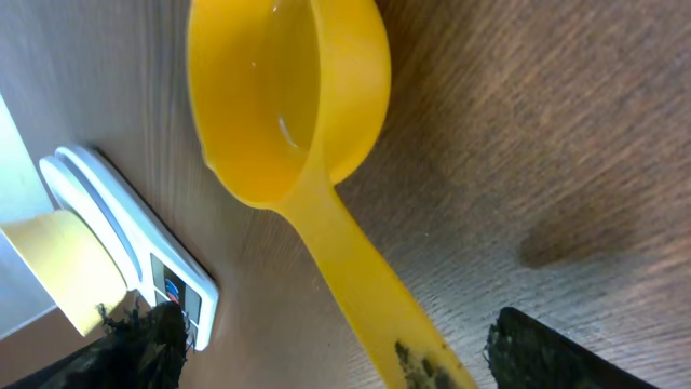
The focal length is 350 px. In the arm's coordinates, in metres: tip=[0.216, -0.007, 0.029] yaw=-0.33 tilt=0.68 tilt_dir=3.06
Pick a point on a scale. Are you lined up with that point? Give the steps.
Scale: pixel (162, 271)
Where the gripper would land if lowered vertically: (415, 243)
Offset right in the picture ≈ -0.199 m
Offset up in the picture ≈ -0.124 m
Picture right, in the arm's axes = (cos(yaw), sin(yaw)) = (cos(-0.33), sin(-0.33)) = (0.946, -0.324)
Picture up, in the arm's axes = (-sin(yaw), cos(yaw)) = (0.324, 0.946)
Move = offset right * picture right + offset up * picture up = -0.199 * (0.946, -0.324) + (-0.124) * (0.324, 0.946) = (-0.228, -0.053) m
New position = tip + move = (0.216, -0.007) + (-0.228, -0.053) = (-0.012, -0.060) m
Length of the move = sqrt((-0.228)^2 + (-0.053)^2) = 0.234 m
Lined up (within 0.02 m)? 0.234 >= 0.02, so no
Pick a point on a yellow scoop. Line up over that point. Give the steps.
Yellow scoop: pixel (288, 64)
Where the gripper would land if lowered vertically: (415, 243)
Offset right in the picture ≈ -0.045 m
Offset up in the picture ≈ 0.055 m
Picture right, in the arm's axes = (cos(yaw), sin(yaw)) = (cos(-0.33), sin(-0.33)) = (0.946, -0.324)
Picture up, in the arm's axes = (-sin(yaw), cos(yaw)) = (0.324, 0.946)
Move = offset right * picture right + offset up * picture up = -0.045 * (0.946, -0.324) + 0.055 * (0.324, 0.946) = (-0.025, 0.067) m
New position = tip + move = (0.216, -0.007) + (-0.025, 0.067) = (0.191, 0.060) m
Length of the move = sqrt((-0.025)^2 + 0.067^2) = 0.072 m
Lined up before the move (within 0.02 m)? 0.072 >= 0.02, so no
